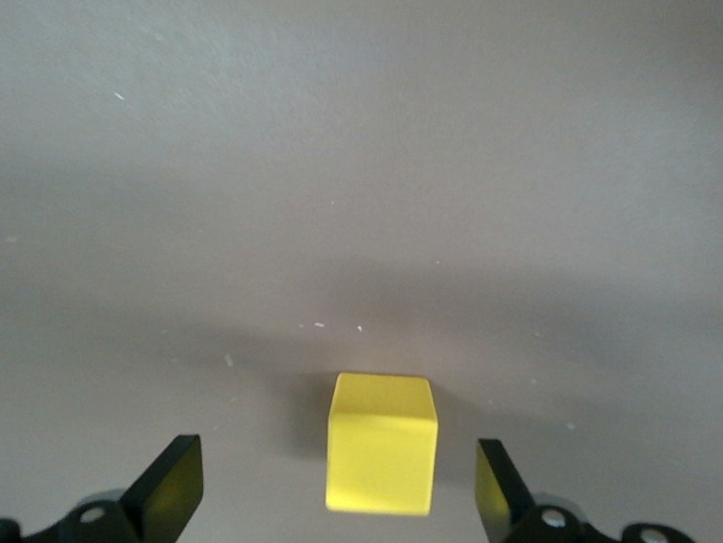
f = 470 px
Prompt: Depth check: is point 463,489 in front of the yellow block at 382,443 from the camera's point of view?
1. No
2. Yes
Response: 1.

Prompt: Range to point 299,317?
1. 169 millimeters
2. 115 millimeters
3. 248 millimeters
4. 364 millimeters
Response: 3.

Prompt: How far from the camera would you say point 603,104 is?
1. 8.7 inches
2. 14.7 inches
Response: 1.

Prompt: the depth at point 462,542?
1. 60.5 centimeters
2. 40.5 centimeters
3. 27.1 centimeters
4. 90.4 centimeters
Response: 3.

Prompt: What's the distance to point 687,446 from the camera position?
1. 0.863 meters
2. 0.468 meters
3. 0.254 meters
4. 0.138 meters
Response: 3.

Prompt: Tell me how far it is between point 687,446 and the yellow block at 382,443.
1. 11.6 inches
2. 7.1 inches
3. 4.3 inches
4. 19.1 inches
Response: 2.

